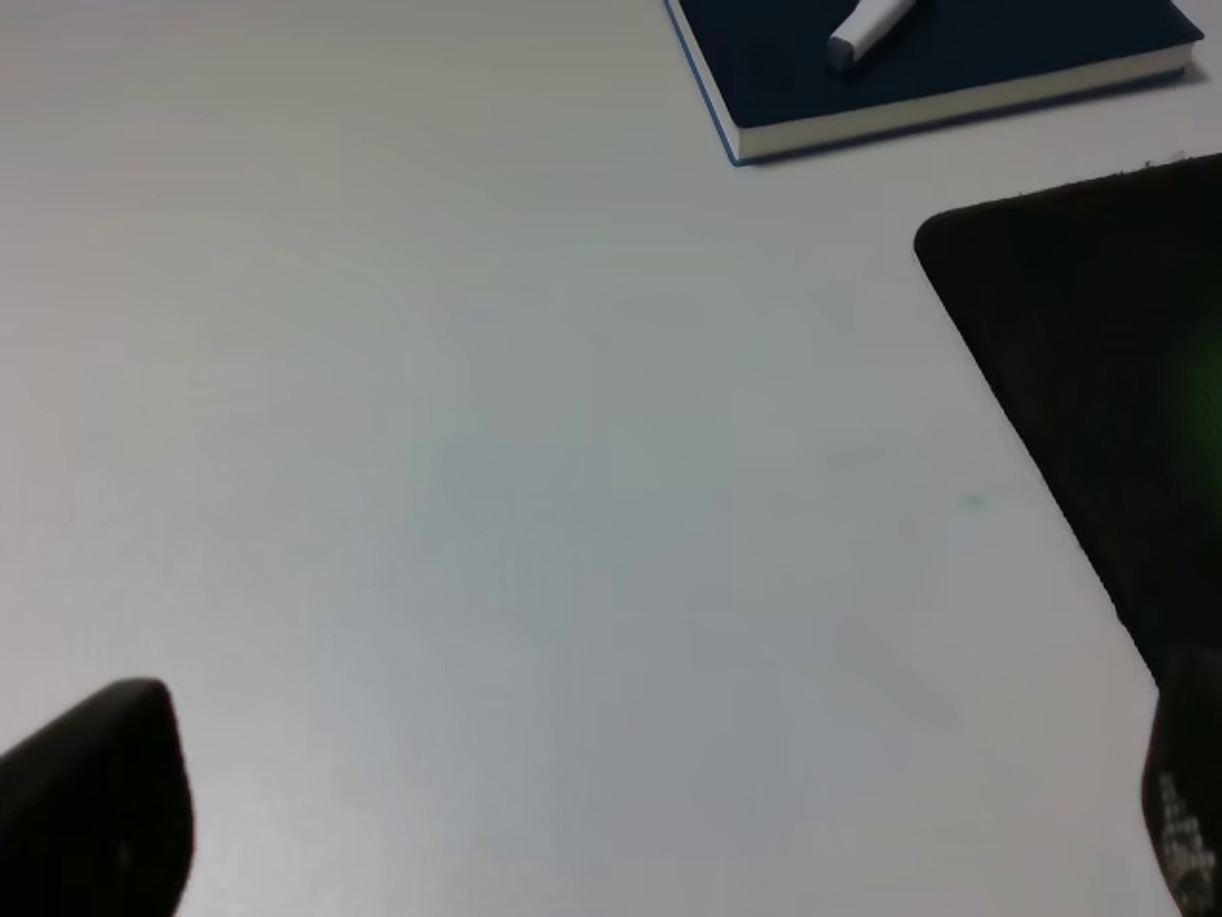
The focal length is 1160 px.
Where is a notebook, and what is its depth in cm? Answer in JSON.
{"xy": [961, 58], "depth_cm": 51.1}
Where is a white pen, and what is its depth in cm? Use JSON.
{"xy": [863, 33], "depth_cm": 50.1}
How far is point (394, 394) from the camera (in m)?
0.44
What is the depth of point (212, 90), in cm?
53.6
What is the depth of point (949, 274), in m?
0.46
